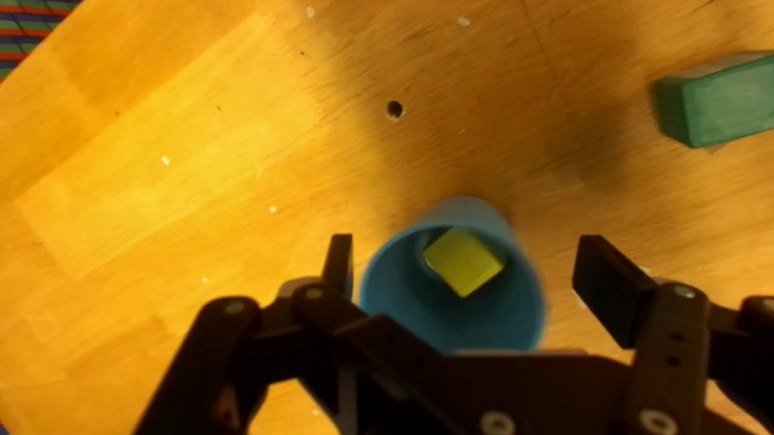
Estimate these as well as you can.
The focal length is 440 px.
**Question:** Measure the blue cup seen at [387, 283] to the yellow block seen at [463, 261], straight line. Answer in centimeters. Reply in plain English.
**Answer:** roughly 4.4 centimeters

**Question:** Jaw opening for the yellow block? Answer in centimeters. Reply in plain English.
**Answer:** 3.6 centimeters

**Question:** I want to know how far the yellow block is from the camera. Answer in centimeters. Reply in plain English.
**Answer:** 24.6 centimeters from the camera.

